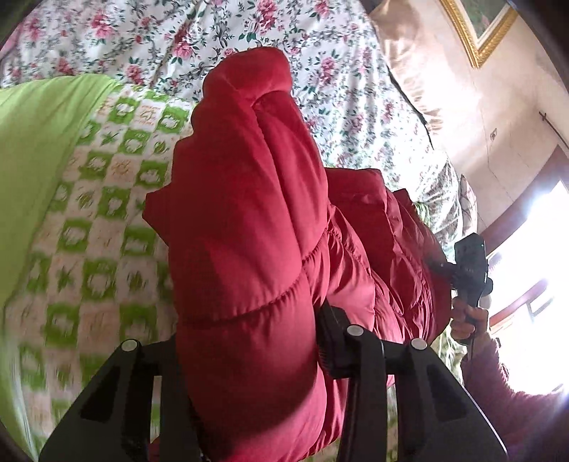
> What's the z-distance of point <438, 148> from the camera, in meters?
That's 0.639 meters.
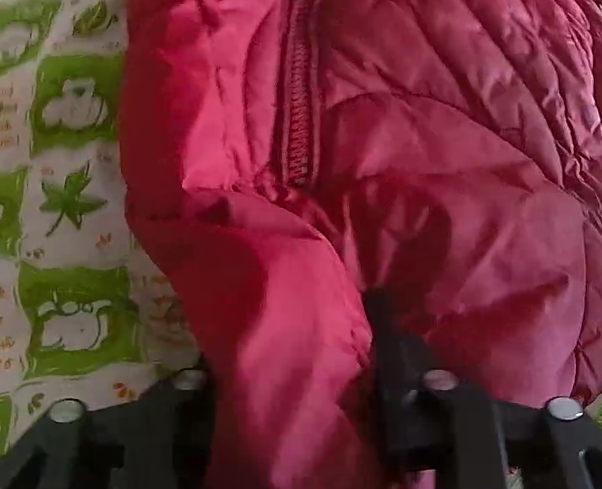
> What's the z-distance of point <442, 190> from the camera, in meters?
That's 0.139 meters.
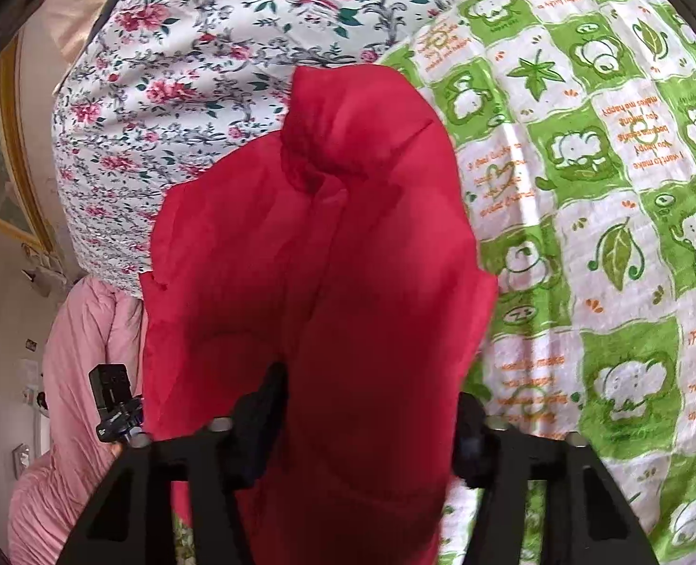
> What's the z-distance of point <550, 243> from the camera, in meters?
That's 0.091 meters.
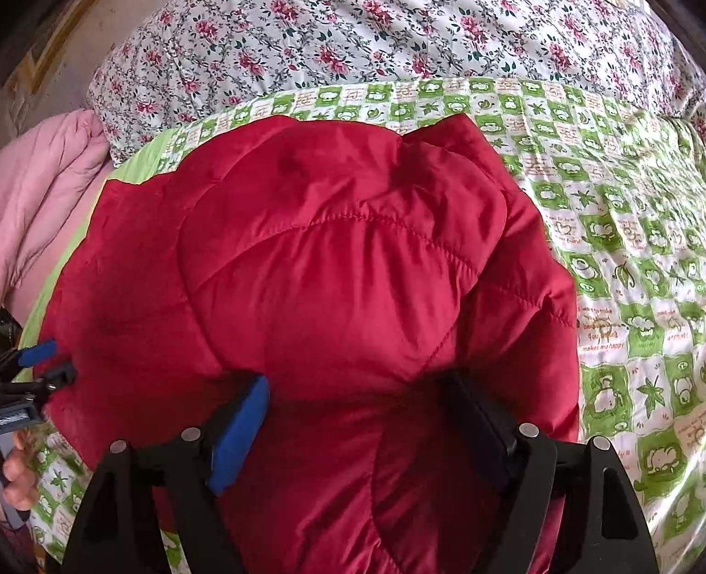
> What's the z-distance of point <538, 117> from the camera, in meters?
That's 0.269 meters.
